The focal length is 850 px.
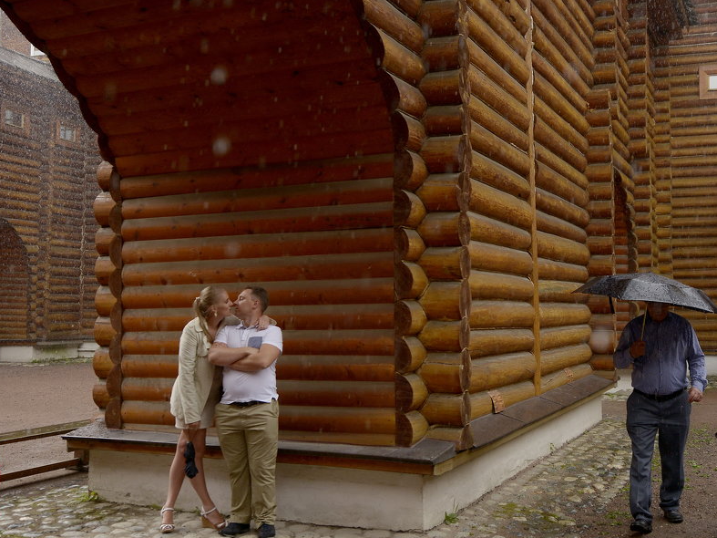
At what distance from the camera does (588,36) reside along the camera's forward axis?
13138 mm

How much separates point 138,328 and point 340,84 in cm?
299

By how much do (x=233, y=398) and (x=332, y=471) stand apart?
39.4 inches

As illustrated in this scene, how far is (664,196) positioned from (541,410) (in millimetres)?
12604

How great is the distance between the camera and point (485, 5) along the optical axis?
26.0 feet

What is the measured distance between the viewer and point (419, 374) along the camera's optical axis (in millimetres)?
6717

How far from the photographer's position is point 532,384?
919 centimetres

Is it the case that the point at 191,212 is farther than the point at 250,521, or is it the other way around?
the point at 191,212

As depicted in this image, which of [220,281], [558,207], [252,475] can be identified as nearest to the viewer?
[252,475]

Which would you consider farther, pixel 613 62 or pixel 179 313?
pixel 613 62

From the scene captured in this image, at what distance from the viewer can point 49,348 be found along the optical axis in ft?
80.7

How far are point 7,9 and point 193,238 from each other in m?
2.44

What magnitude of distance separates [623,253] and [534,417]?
31.7 ft

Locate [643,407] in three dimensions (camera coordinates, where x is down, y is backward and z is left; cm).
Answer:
(108, -672, -222)

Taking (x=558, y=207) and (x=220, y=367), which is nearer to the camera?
(x=220, y=367)

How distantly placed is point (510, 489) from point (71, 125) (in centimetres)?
2060

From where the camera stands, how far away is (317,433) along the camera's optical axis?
687 cm

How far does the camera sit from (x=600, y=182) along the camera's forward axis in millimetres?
12979

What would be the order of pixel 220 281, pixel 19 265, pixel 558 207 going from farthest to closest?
pixel 19 265 → pixel 558 207 → pixel 220 281

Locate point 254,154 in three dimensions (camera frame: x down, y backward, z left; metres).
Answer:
(-0.99, -7.31, 0.90)

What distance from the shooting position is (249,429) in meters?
6.22

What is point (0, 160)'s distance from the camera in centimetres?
2256

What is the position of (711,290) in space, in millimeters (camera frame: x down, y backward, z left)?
(482, -19528, -7985)
